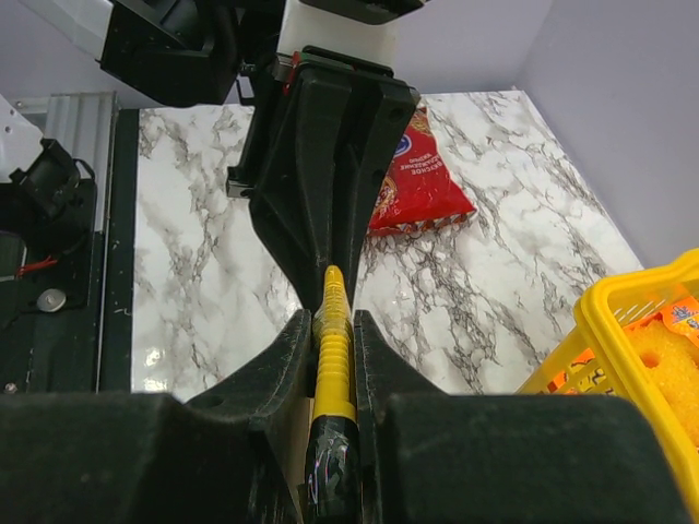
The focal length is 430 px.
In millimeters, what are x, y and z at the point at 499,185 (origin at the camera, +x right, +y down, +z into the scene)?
(237, -128, 690)

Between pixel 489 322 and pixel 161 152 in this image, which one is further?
pixel 161 152

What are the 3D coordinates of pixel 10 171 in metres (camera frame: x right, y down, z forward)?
(-0.321, -0.087, 0.398)

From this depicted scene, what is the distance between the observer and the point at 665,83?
0.569 m

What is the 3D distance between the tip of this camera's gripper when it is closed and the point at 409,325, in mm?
398

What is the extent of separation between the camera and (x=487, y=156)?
2.369 ft

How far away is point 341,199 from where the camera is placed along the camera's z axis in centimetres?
22.4

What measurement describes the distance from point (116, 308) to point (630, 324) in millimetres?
538

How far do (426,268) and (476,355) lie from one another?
0.437 feet

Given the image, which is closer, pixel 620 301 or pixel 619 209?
pixel 620 301

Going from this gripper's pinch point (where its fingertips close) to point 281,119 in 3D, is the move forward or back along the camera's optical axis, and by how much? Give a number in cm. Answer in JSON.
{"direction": "forward", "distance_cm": 5.8}

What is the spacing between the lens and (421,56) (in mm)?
771

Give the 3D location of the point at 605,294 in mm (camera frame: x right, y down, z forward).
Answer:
(177, 21, 297)

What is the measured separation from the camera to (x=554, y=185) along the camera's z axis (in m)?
0.706

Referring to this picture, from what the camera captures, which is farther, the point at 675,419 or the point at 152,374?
the point at 152,374

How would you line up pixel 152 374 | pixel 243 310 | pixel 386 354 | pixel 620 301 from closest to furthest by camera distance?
pixel 386 354
pixel 620 301
pixel 152 374
pixel 243 310

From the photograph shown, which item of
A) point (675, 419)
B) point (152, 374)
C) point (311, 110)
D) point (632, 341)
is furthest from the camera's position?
point (152, 374)

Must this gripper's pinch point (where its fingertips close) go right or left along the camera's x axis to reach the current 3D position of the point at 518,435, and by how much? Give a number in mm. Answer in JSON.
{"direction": "right", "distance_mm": 19}

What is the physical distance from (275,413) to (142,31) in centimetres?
27.0

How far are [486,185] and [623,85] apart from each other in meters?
0.241

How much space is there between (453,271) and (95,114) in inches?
23.63

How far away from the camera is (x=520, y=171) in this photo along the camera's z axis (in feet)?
2.336

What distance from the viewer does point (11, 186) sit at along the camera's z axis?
40.5 centimetres

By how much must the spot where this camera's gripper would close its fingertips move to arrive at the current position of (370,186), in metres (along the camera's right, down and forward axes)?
(0.016, -0.060, 0.073)

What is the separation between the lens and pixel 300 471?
9.5cm

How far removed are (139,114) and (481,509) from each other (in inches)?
30.93

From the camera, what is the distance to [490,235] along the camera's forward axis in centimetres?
63.0
